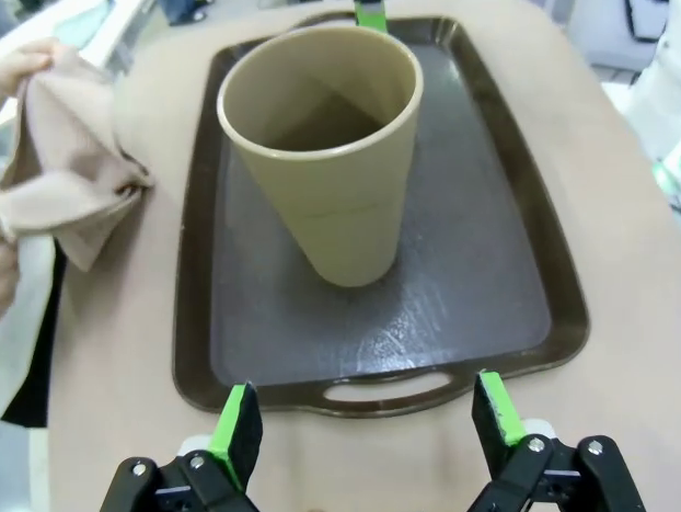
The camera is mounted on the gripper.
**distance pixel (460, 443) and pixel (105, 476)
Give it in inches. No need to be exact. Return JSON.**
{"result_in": 11}

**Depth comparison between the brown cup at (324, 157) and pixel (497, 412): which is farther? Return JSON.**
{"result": "brown cup at (324, 157)"}

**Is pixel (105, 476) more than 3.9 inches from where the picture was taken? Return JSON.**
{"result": true}

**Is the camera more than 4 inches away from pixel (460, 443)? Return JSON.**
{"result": true}

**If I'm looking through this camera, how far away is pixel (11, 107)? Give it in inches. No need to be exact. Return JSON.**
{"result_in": 22}

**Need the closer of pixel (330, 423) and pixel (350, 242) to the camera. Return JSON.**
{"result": "pixel (350, 242)"}

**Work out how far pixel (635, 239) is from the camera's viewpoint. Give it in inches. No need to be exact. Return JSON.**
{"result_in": 11}

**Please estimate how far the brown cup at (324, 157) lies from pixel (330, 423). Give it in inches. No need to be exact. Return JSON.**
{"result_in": 7}

